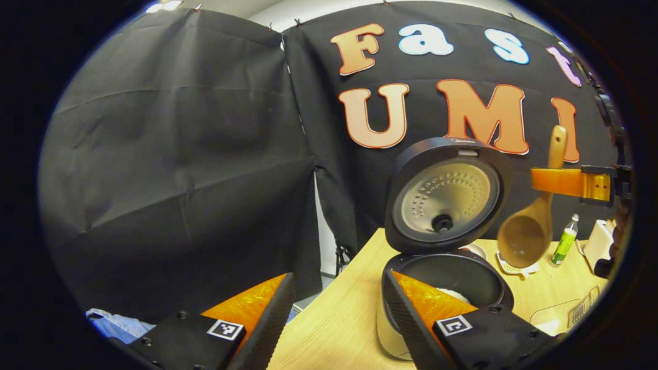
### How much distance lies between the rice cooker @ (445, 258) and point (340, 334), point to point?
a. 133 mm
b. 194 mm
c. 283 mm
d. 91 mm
c

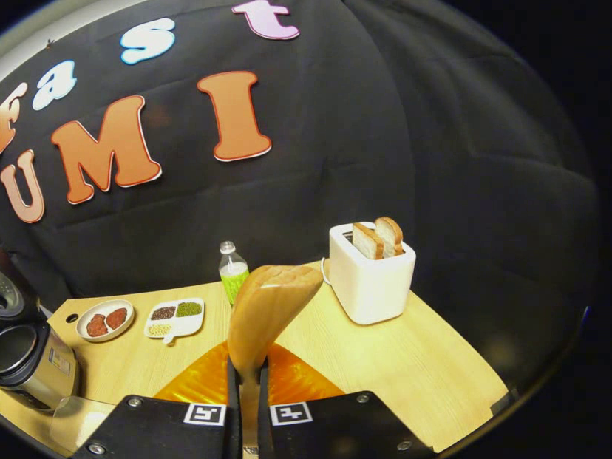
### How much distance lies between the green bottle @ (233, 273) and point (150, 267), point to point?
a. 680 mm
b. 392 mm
b

